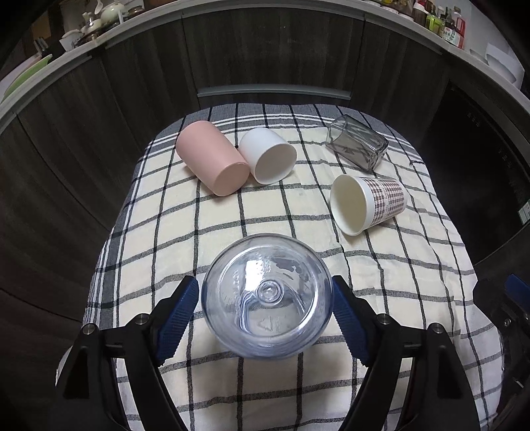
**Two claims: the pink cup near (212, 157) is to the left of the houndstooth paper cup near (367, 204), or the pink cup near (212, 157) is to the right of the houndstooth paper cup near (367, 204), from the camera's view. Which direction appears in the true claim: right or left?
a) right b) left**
b

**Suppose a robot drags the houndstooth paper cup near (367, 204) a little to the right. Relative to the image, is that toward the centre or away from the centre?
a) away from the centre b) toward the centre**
a

